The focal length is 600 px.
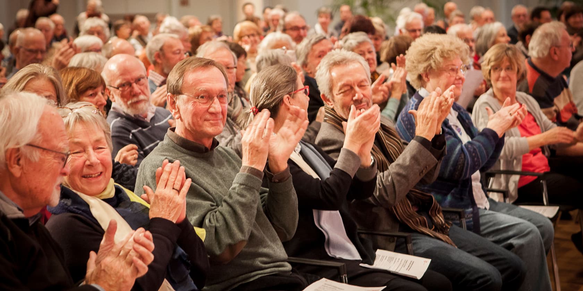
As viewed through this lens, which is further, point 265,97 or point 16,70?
point 16,70

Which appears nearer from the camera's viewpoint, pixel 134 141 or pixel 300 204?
pixel 300 204

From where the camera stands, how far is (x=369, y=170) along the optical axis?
247cm

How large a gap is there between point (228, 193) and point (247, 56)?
4112 mm

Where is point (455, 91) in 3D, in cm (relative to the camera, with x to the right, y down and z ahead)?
(90, -30, 326)

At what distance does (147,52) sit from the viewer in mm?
4711

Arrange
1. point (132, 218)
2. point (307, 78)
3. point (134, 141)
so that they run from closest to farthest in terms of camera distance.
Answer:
point (132, 218)
point (134, 141)
point (307, 78)

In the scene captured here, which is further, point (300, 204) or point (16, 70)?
point (16, 70)

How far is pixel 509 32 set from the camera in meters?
9.09

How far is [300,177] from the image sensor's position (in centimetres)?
231

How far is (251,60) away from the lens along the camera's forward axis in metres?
6.00

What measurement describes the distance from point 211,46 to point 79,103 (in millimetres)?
1712

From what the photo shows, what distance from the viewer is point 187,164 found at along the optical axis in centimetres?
204

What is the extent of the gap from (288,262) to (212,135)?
57 cm

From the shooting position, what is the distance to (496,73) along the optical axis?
12.6ft

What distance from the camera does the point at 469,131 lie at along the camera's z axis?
338 centimetres

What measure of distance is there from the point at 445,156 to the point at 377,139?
387mm

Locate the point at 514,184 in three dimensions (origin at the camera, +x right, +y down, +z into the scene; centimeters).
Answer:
(144, 25, 387)

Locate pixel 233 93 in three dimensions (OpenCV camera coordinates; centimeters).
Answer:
(-38, -35, 396)

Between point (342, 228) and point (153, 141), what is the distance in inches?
49.4

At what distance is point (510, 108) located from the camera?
3.17 metres

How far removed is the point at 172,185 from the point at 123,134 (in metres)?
1.47

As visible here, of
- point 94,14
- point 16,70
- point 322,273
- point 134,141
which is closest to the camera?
point 322,273
